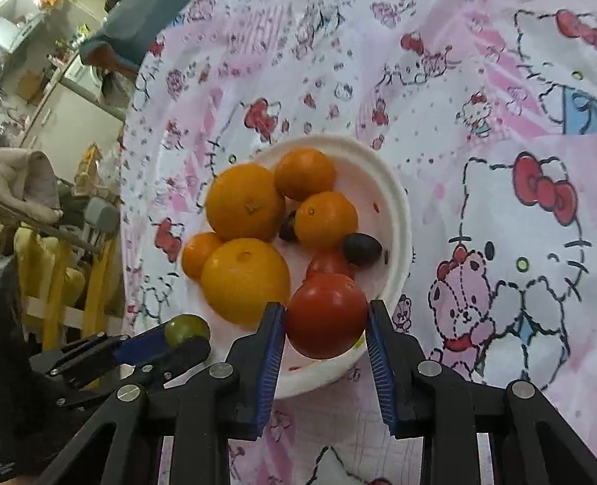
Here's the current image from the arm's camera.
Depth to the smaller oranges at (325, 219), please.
The smaller oranges at (325, 219) sits about 196 mm away.

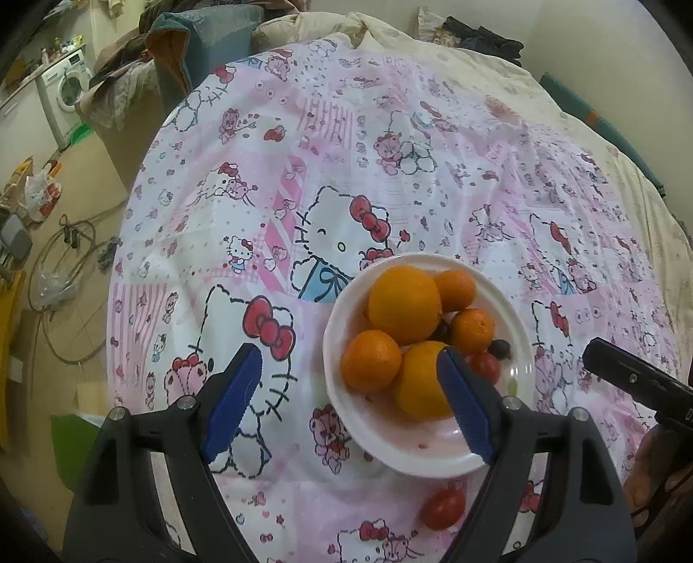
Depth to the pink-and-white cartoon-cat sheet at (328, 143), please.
The pink-and-white cartoon-cat sheet at (328, 143) sits about 313 mm away.

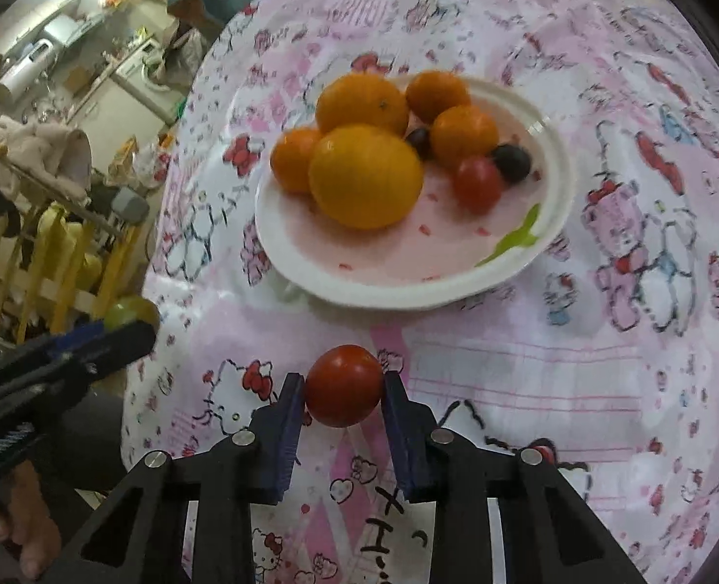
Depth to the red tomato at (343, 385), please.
The red tomato at (343, 385) sits about 111 mm away.

